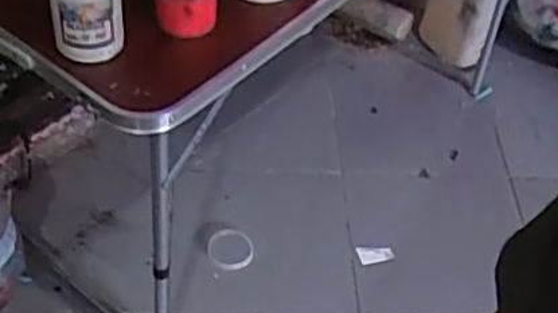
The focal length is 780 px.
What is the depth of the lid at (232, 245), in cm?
172.8
